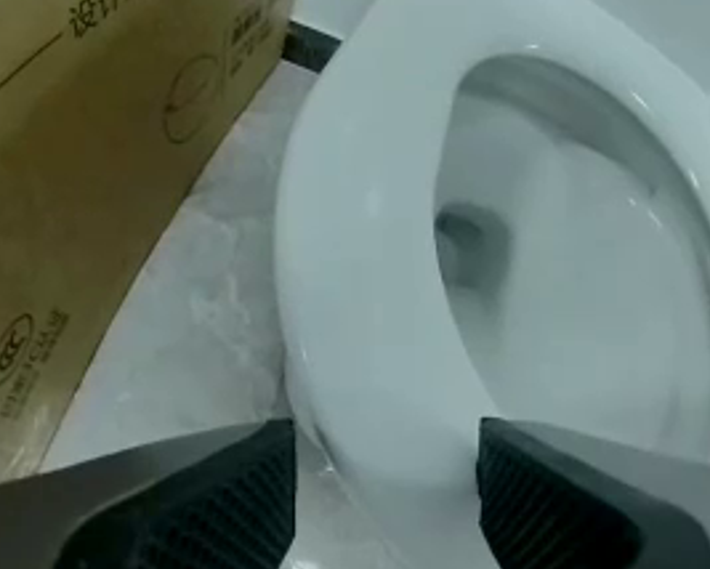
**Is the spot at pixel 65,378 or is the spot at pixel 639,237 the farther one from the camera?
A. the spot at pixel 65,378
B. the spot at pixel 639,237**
A

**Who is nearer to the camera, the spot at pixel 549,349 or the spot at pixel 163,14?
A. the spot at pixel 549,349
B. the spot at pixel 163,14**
B

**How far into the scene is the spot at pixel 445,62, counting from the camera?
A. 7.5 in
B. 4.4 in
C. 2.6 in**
A

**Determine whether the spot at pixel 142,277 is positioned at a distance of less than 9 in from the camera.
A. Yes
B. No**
B

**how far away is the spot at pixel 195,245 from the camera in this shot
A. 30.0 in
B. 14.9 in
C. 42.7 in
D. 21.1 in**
D

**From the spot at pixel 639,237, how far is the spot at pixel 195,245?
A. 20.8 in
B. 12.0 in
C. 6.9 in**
A

